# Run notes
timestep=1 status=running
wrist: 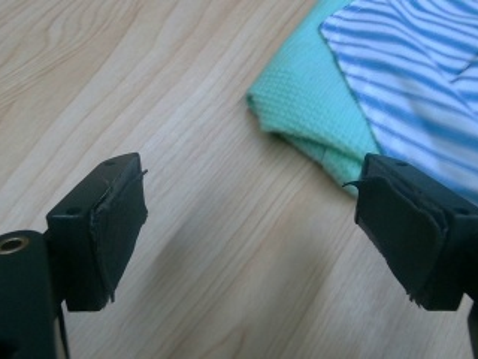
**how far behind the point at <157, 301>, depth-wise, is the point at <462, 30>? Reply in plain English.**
I'd say 5.2 cm.

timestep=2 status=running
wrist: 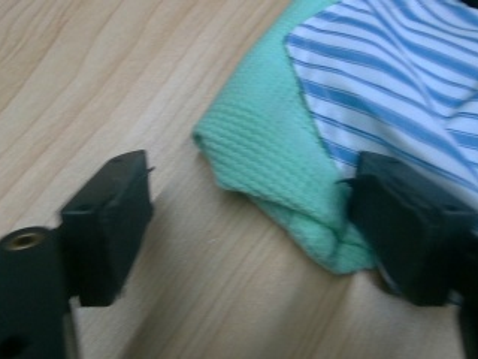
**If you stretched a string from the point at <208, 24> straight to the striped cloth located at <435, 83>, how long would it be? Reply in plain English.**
Estimated: 9.2 cm.

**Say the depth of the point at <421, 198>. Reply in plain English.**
Its depth is about 7.1 cm.

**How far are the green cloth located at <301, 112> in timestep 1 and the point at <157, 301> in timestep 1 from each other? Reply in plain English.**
My estimate is 8.8 cm.

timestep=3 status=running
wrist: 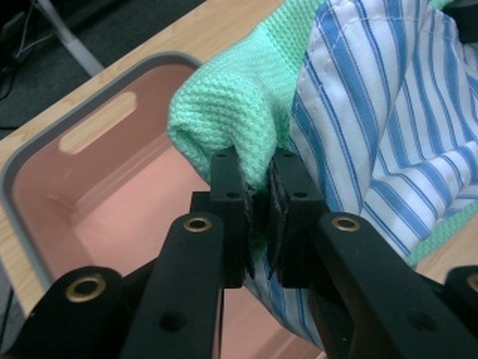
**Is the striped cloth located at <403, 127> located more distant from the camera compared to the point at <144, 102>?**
no

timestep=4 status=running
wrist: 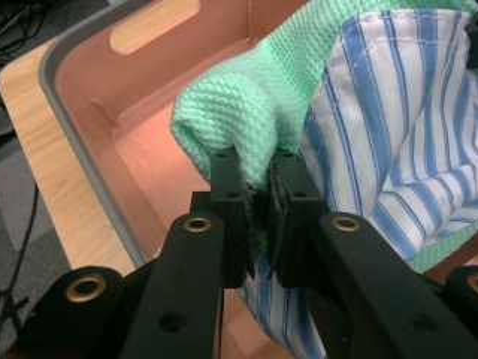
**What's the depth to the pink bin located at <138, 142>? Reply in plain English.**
It's 27.9 cm away.

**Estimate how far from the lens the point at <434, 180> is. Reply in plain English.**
12.0 cm from the camera.

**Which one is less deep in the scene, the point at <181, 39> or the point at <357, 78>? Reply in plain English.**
The point at <357, 78> is nearer.

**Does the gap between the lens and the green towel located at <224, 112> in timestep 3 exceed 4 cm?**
yes

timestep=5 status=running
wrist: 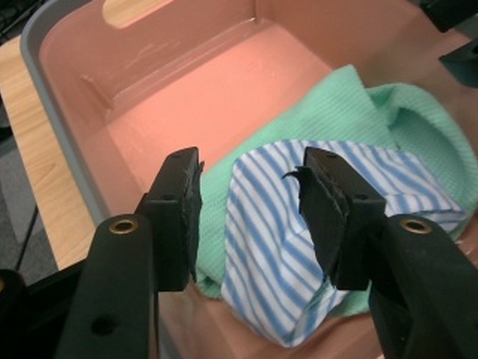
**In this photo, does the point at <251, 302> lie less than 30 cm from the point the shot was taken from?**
yes

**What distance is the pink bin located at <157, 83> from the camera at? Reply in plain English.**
I'd estimate 27.4 cm.

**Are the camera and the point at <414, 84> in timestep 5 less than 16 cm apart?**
no

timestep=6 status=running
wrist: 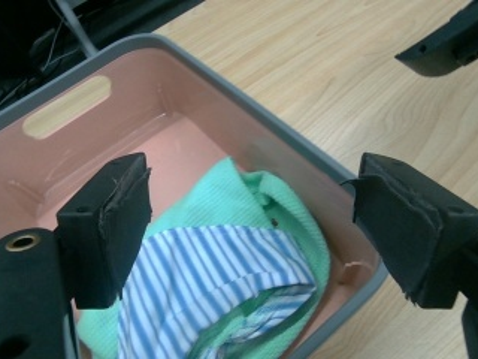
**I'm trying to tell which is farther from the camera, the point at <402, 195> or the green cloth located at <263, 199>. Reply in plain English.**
the green cloth located at <263, 199>

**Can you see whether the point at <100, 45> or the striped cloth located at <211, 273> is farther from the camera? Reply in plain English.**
My answer is the point at <100, 45>.

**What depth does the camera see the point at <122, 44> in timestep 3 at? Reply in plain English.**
151.1 cm, roughly.

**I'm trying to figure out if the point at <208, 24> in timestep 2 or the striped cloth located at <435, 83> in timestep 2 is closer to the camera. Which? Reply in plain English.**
the striped cloth located at <435, 83> in timestep 2

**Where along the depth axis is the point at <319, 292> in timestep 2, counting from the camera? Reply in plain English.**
Somewhere near 9.8 cm.

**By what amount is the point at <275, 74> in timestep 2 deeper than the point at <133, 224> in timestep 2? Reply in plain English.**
Around 2.7 cm deeper.

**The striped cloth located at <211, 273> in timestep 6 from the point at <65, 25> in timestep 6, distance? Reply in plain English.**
193.8 cm

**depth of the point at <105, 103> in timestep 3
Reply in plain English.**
Estimated at 28.7 cm.

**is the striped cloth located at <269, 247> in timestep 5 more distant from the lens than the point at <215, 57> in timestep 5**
no

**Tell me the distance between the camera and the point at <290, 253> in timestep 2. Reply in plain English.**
Looks like 10.2 cm.

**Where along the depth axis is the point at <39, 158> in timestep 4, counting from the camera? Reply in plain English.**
Around 29.2 cm.

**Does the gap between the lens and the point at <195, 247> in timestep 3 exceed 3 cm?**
yes

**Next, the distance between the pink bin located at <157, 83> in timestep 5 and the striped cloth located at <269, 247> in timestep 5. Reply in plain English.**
It comes to 17.9 cm.

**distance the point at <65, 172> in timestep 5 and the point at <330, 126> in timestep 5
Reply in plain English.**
It's about 20.5 cm.

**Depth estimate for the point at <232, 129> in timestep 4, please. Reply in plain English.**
Somewhere near 10.1 cm.

